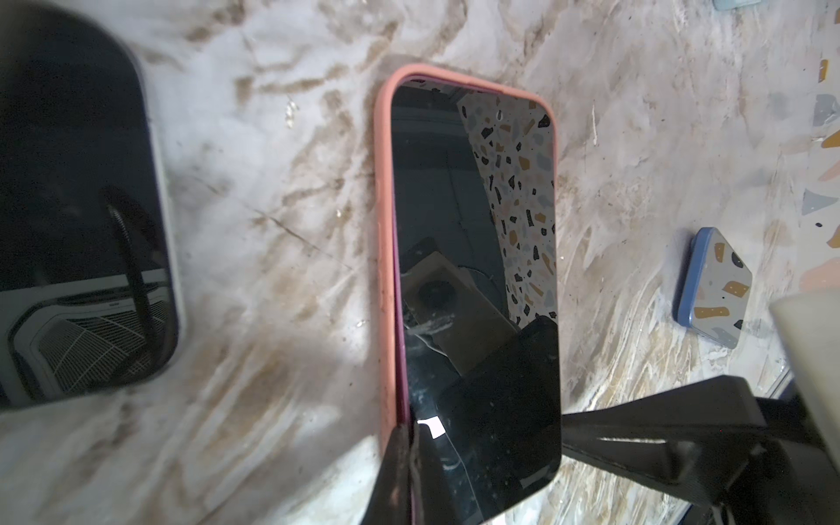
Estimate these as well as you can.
Prompt: Is the robot's tool lined up with the salmon phone case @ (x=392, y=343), allowing 2 centimeters of error?
A. Yes
B. No
Response: B

Prompt: What depth does the camera see the salmon phone case at?
A. 6.1 centimeters
B. 9.0 centimeters
Response: B

